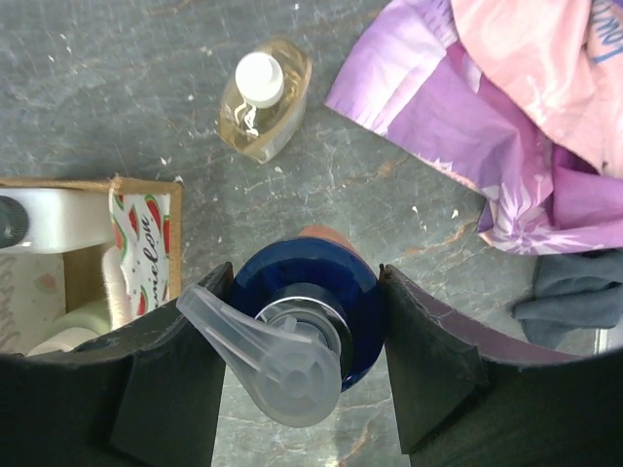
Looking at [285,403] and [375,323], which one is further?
[375,323]

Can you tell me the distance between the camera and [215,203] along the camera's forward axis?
42.4cm

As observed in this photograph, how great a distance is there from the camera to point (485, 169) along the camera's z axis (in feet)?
1.35

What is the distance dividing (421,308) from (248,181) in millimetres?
349

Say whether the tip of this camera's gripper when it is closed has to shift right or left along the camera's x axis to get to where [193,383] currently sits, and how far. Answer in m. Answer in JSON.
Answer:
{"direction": "left", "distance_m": 0.027}

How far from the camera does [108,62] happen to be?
40.6 cm

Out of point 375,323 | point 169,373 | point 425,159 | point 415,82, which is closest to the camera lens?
point 169,373

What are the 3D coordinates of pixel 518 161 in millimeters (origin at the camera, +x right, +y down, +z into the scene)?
(205, -73, 374)

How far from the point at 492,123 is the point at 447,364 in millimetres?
364

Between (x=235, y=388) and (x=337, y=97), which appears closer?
(x=337, y=97)

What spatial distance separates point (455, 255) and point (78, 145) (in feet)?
1.45

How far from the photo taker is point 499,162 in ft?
1.28

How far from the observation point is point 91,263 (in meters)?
0.42

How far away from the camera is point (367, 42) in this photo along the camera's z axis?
403mm

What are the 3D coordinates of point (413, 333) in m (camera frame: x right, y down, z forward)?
(0.026, 0.025, 0.097)

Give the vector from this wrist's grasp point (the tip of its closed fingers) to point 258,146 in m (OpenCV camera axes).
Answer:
(-0.039, -0.084, 0.141)

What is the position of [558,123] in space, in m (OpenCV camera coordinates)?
(0.266, -0.120, 0.404)

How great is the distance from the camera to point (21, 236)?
0.825ft

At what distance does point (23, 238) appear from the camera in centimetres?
25.4

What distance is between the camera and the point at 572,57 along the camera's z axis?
0.40 m

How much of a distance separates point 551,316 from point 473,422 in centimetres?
44.7

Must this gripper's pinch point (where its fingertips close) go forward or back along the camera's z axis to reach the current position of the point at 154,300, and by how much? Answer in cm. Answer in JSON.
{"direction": "forward", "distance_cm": 20.0}

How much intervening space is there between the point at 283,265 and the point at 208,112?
1.114 feet

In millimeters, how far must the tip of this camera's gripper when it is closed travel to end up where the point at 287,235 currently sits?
283

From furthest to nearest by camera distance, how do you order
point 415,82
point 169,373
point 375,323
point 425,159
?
point 425,159
point 415,82
point 375,323
point 169,373

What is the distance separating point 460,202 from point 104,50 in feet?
1.40

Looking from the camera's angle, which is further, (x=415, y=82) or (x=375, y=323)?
(x=415, y=82)
